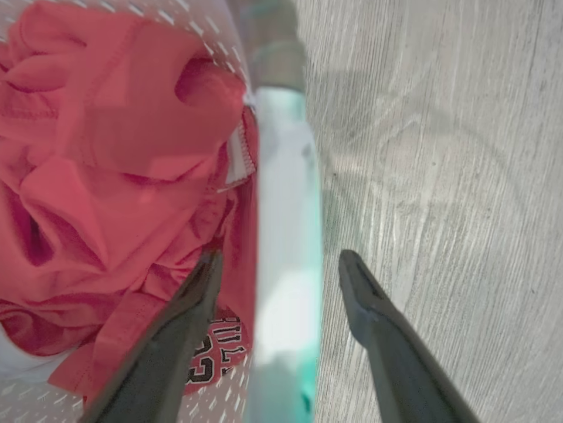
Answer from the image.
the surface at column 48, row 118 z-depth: 131 mm.
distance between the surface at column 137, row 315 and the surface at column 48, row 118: 112 mm.
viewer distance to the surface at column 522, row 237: 203 mm.
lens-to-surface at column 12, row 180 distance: 141 mm.
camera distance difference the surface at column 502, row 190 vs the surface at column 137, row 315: 33 mm.
